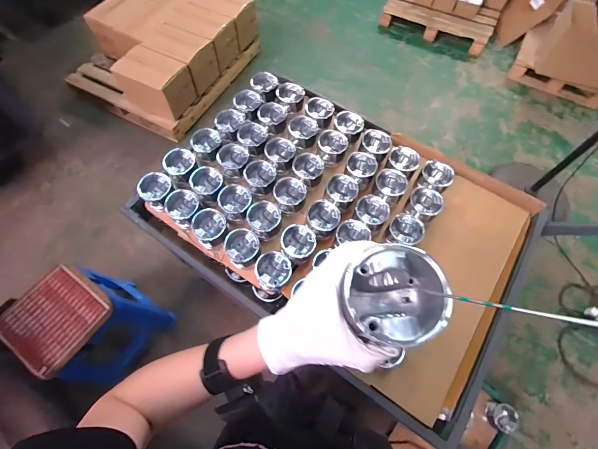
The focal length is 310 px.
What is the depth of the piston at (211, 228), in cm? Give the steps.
Edge pixels: (197, 212), (221, 241)
True span ≈ 10.9 cm
Apparent span = √((221 - 197)² + (241 - 212)²) = 38 px
Depth = focal length × true span / apparent span = 310 × 10.9 / 38 = 88.9 cm
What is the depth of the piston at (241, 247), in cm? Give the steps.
Edge pixels: (241, 228), (241, 267)
True span ≈ 11.2 cm
Apparent span = 267 - 228 = 39 px
Depth = focal length × true span / apparent span = 310 × 11.2 / 39 = 89.0 cm
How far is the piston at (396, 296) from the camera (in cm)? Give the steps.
Edge pixels: (338, 296), (452, 296)
True span ≈ 11.3 cm
Apparent span = 452 - 338 = 114 px
Depth = focal length × true span / apparent span = 310 × 11.3 / 114 = 30.7 cm
